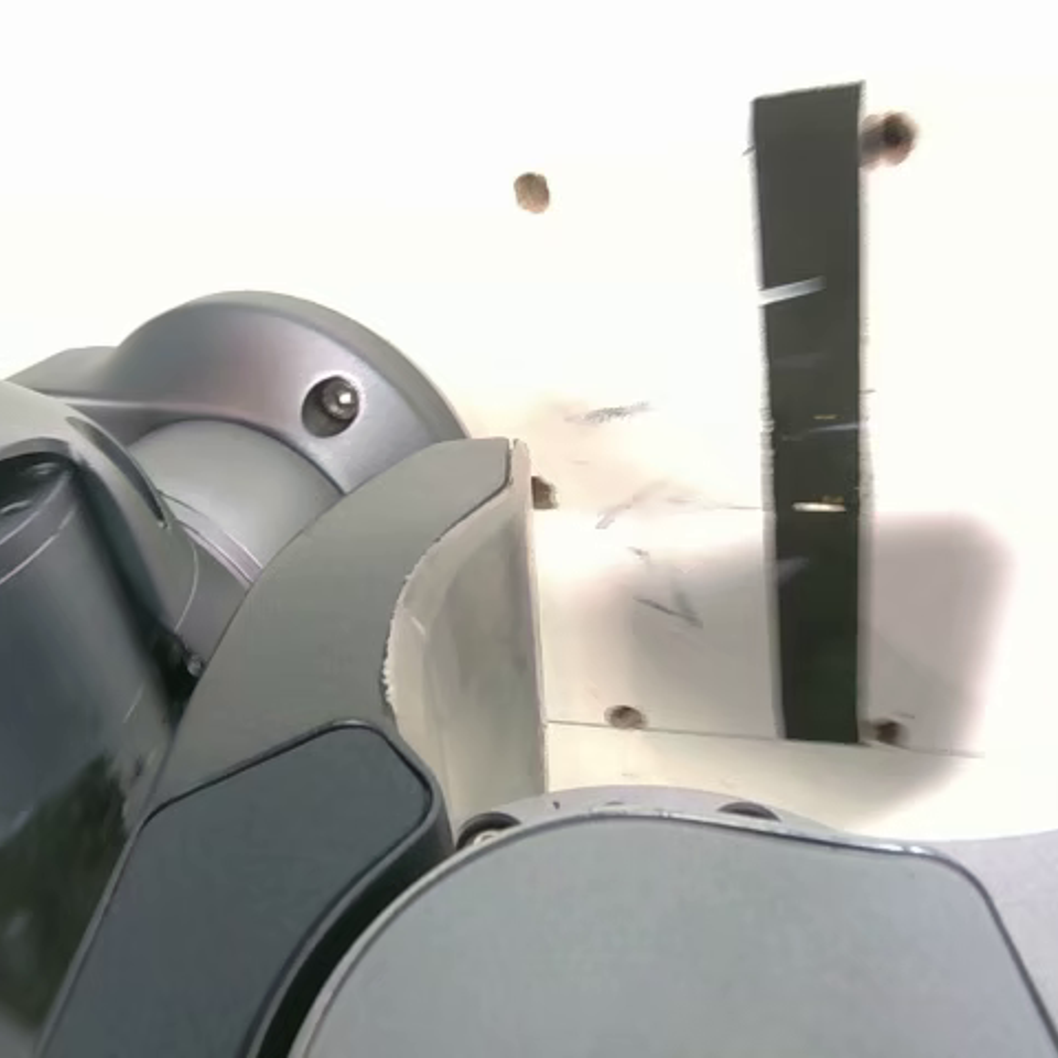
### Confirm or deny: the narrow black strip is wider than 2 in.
no

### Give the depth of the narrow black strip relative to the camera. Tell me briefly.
Maybe 7.1 in.

